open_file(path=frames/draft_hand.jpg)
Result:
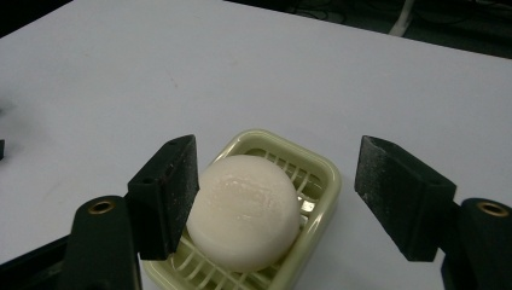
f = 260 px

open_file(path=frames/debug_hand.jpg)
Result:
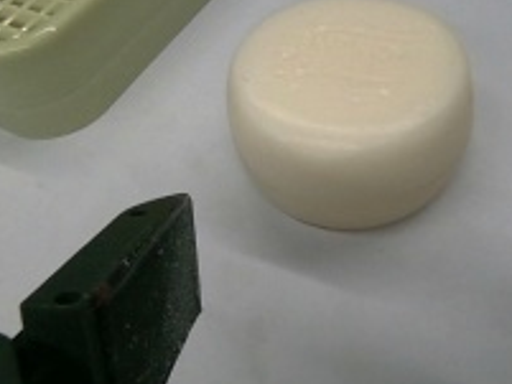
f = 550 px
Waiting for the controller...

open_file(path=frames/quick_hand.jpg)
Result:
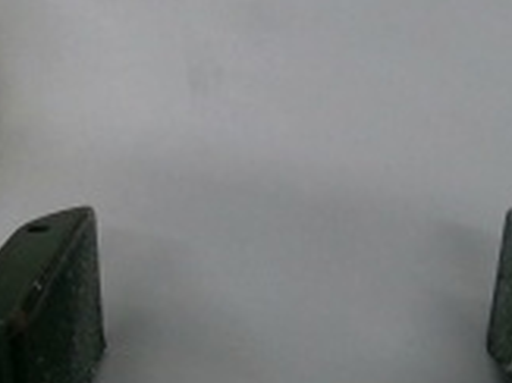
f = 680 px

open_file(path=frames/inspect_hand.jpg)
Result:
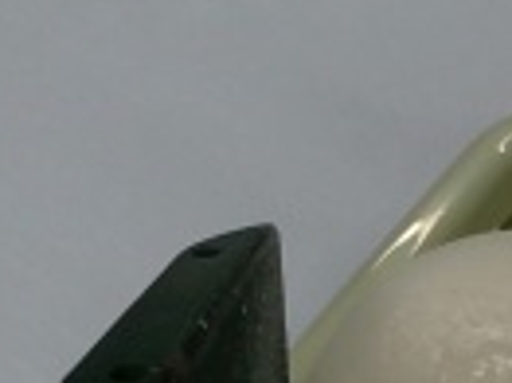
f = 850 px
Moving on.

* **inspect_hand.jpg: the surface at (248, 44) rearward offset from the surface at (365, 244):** 3.9 cm.
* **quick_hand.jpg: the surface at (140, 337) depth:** 10.8 cm.
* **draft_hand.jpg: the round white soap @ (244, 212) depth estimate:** 14.2 cm.
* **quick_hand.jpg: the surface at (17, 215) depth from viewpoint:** 11.8 cm.
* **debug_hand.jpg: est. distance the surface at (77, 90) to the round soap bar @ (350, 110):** 9.6 cm.
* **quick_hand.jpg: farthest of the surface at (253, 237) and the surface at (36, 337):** The surface at (253, 237).
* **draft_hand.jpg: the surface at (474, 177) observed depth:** 19.5 cm.
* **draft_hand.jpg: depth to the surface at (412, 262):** 16.6 cm.
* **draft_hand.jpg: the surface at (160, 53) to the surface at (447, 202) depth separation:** 26.4 cm.
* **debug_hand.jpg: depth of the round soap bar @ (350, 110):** 13.1 cm.
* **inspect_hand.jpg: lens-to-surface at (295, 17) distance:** 21.9 cm.
